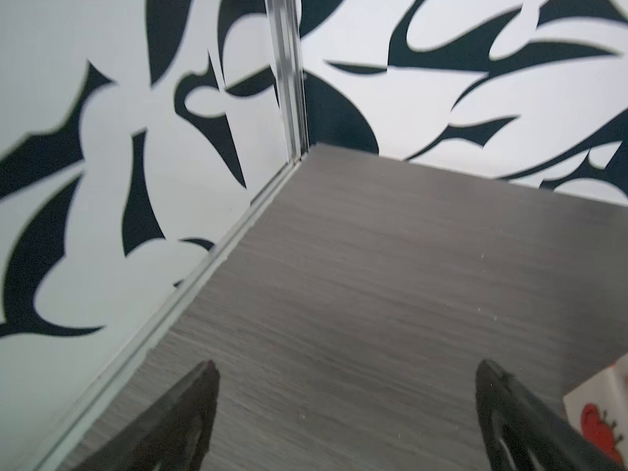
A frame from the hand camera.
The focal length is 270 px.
Question: Which one's nearer, the spot at (525, 442) or the spot at (397, 79)?
Answer: The spot at (525, 442).

Question: What's the distance from my viewpoint to the spot at (467, 340)? (in millimetres)
Answer: Roughly 232 mm.

Question: Looking at this photo, what's the depth of the spot at (595, 167)? (in millimetres)
Answer: Roughly 345 mm.

Question: Check whether the distance from the camera to the spot at (35, 201) exceeds 100 mm. (yes/no)
Answer: Yes.

Question: how far the spot at (595, 167) from the spot at (508, 389)
(in millimetres)
Answer: Roughly 468 mm.

Question: Distance of the spot at (508, 389) from the lens? (in millimetres)
Answer: Roughly 69 mm.

Question: the depth at the spot at (159, 151)? (in millimetres)
Answer: Roughly 296 mm.

Question: What is the Euclidean distance between the spot at (397, 79) and the spot at (159, 151)? (in millimetres)
Answer: Roughly 333 mm.

